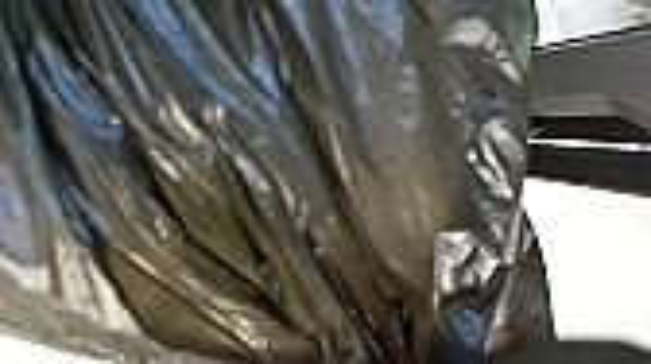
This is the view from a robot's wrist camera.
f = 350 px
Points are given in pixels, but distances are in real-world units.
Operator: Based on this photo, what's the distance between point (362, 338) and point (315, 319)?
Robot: I get 1.9 cm.
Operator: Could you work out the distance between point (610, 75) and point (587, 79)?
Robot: Roughly 0.9 cm in a straight line.
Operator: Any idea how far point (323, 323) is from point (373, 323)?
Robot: Looks like 1.9 cm.
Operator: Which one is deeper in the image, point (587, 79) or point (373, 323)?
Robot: Point (587, 79) is the farther one.
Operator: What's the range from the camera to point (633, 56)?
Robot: It's about 17.0 cm away.
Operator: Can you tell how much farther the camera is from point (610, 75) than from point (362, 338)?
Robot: That's about 4.5 cm.
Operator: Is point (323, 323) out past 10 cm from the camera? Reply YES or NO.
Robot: YES
